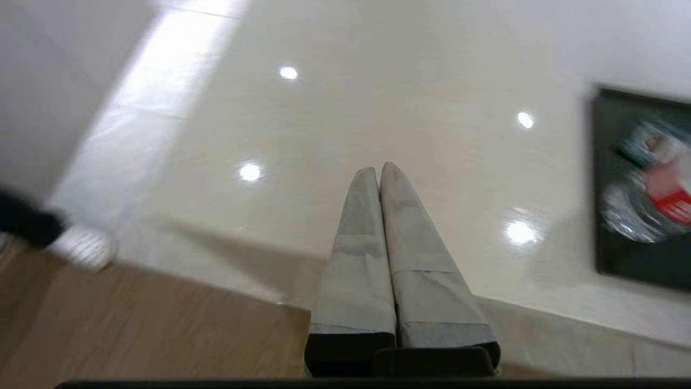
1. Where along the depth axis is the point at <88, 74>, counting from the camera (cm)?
144
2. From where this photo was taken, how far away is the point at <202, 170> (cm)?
44
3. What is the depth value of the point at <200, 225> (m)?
0.41
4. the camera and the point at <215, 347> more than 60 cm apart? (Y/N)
Y
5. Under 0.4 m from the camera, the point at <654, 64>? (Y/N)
N
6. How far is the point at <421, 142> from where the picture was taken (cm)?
46
